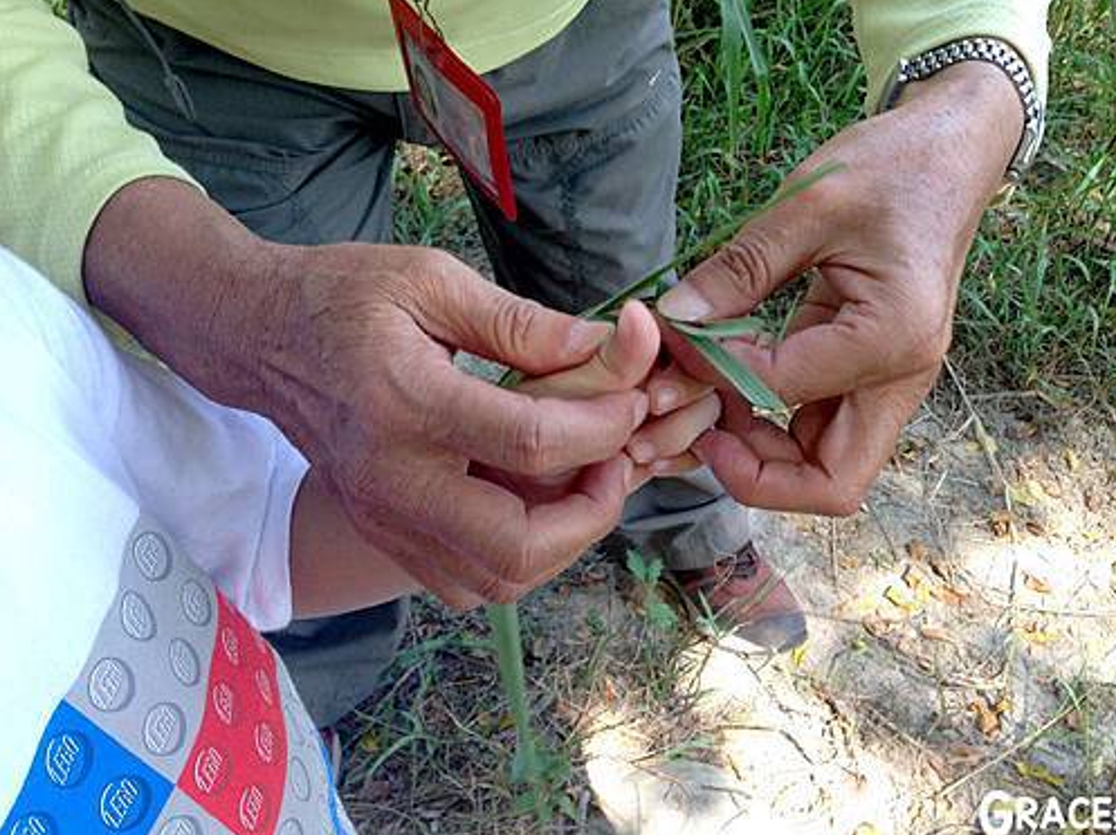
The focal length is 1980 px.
Could you estimate how far the silver wristwatch is from the camera?
1) 0.37 metres
2) 1.74 metres
3) 1.04 metres
4) 0.62 metres
3) 1.04 metres

I'd like to know which is nearer the camera: point (x=807, y=463) or the brown shoe at pixel (x=744, y=600).
1) point (x=807, y=463)
2) the brown shoe at pixel (x=744, y=600)
1) point (x=807, y=463)

How far are the red id badge holder at pixel (x=454, y=104) and point (x=1110, y=378) from each other?
1) 0.51 metres
2) 1.59 metres
3) 0.90 metres
3) 0.90 metres

Which is nearer to us in this shot, point (x=1110, y=378) or the red id badge holder?
1) point (x=1110, y=378)
2) the red id badge holder
2) the red id badge holder

